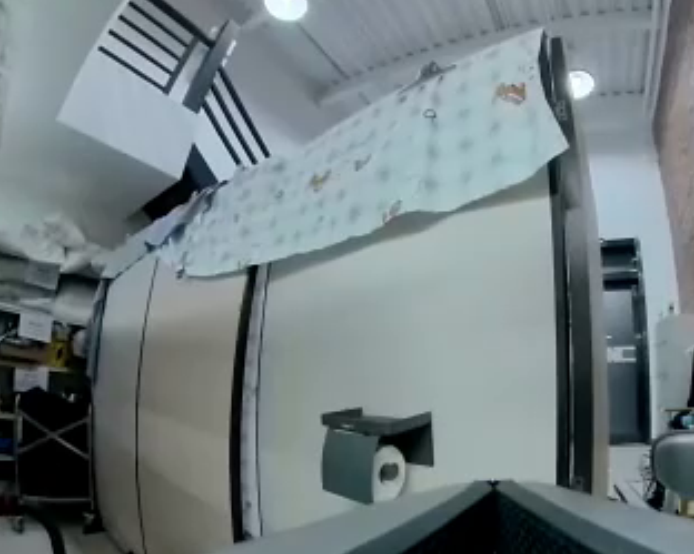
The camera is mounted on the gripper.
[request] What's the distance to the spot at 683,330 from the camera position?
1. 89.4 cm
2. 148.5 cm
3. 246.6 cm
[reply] 3
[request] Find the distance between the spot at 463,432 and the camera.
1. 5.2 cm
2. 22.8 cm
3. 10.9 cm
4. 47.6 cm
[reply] 4
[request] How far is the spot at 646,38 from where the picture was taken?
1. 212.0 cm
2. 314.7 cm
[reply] 2
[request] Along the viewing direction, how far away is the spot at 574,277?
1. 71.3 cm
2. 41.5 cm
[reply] 2
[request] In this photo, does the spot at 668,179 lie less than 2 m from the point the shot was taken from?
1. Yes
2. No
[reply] 2
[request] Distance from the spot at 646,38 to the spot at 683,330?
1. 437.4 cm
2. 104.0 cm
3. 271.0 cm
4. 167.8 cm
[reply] 1
